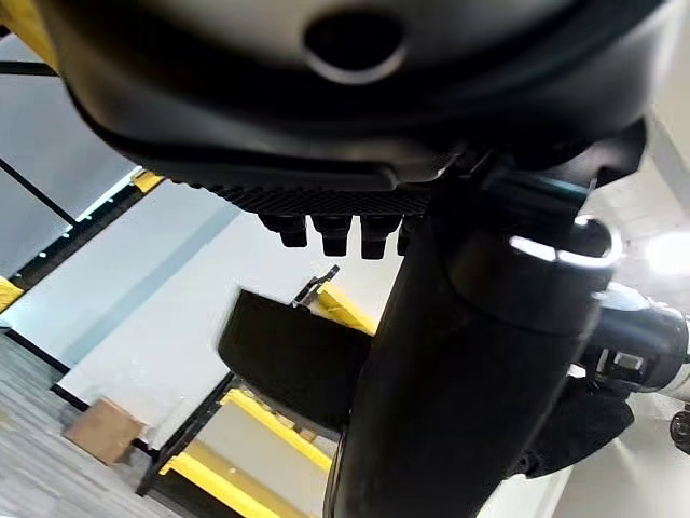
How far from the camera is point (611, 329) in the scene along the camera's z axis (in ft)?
0.585

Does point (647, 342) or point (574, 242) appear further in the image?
point (647, 342)

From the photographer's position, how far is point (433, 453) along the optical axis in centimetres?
7.7

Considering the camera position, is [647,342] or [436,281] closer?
[436,281]

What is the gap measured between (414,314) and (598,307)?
3.5 cm

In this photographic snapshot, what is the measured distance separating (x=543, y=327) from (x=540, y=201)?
2.4 centimetres

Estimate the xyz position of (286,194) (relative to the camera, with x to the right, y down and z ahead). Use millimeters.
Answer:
(-19, -19, 83)

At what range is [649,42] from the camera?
0.138ft

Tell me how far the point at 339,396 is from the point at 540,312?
0.253 ft

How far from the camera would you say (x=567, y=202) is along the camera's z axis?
0.062 metres

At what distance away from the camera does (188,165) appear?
66 mm

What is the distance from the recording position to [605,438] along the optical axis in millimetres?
188

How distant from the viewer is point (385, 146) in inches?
2.26

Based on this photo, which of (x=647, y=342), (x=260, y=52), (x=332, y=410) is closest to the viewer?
(x=260, y=52)

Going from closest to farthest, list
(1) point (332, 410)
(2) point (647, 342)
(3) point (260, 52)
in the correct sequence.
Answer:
1. (3) point (260, 52)
2. (1) point (332, 410)
3. (2) point (647, 342)

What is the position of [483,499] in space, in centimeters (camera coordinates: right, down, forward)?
(3.0, 5.6, 8.0)

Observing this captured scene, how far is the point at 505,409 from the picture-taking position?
6.9 centimetres

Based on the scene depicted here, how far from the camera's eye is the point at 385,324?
3.20 inches

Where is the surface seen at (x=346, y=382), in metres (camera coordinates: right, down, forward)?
(-0.005, 0.039, 0.114)

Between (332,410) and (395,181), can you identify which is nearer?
(395,181)

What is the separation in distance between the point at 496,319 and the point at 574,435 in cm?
18.0

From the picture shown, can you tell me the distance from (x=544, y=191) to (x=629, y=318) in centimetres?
16.5
